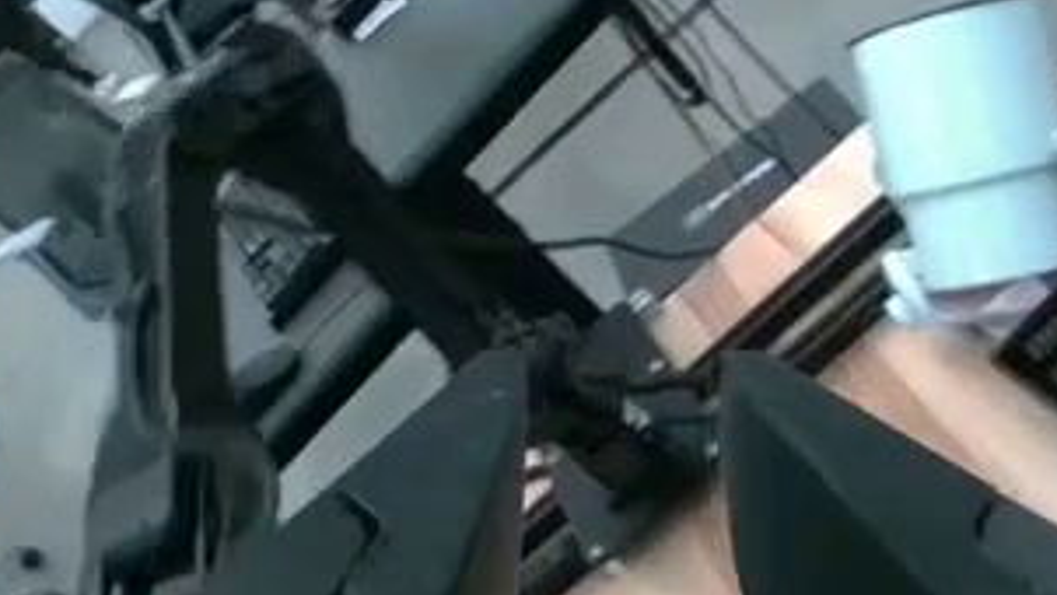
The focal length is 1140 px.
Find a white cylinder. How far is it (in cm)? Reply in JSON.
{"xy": [971, 113], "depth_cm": 60.7}
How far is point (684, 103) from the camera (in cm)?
176.3
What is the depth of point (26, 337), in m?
4.663
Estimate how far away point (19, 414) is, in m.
4.204
